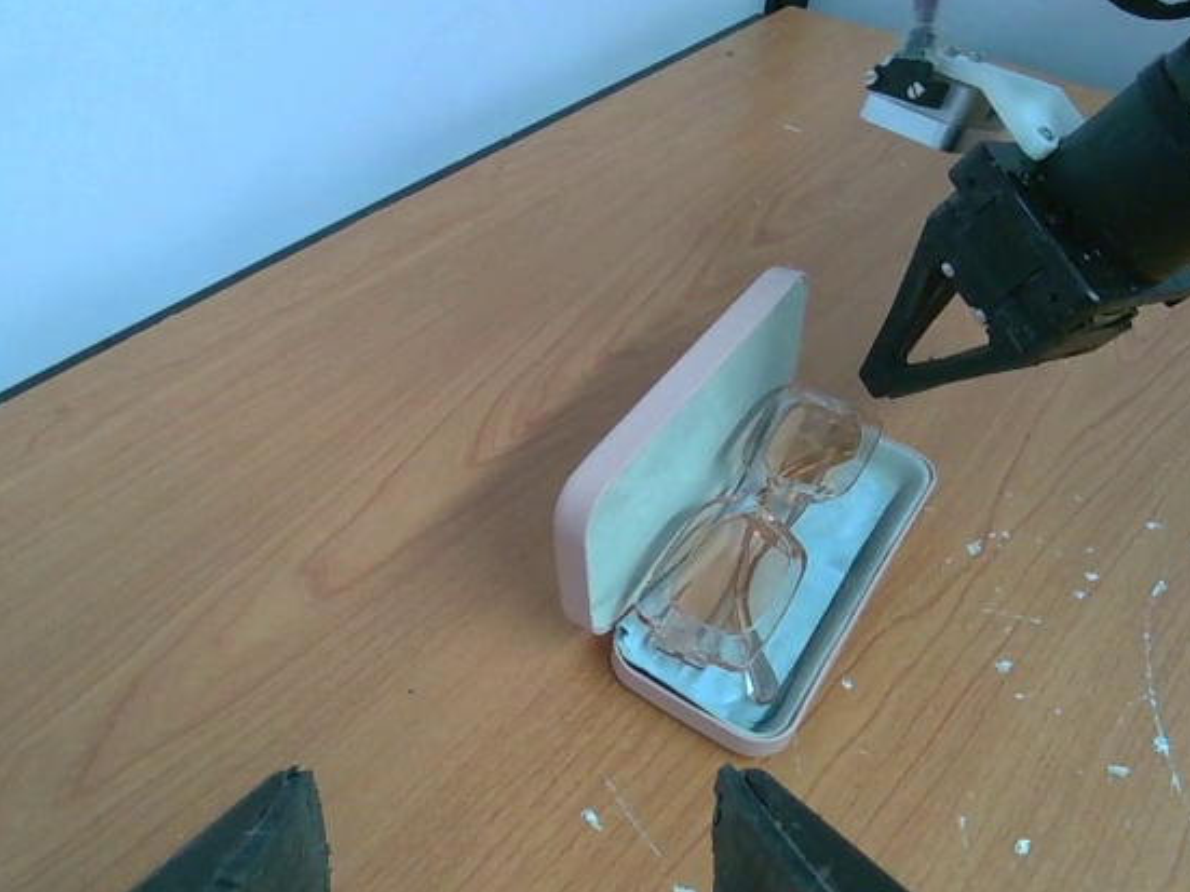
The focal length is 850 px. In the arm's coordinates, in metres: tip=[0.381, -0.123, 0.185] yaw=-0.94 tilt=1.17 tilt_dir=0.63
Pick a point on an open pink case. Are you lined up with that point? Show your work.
Open pink case: at (681, 458)
Where the gripper would land if lowered vertically: below the picture
Offset right in the picture ≈ 0.058 m
Offset up in the picture ≈ 0.176 m
Picture right, in the arm's axes = (cos(yaw), sin(yaw)) = (cos(-0.94), sin(-0.94)) = (0.590, -0.808)
Picture up, in the arm's axes = (-sin(yaw), cos(yaw)) = (0.808, 0.590)
Move = offset right · picture right + offset up · picture up = 0.058 · (0.590, -0.808) + 0.176 · (0.808, 0.590) = (0.176, 0.057) m
Target = tip + move = (0.381, -0.123) + (0.176, 0.057) = (0.557, -0.066) m
Distance to move = √(0.176² + 0.057²) = 0.185 m
Lined up (within 0.02 m)? 0.185 ≥ 0.02, so no
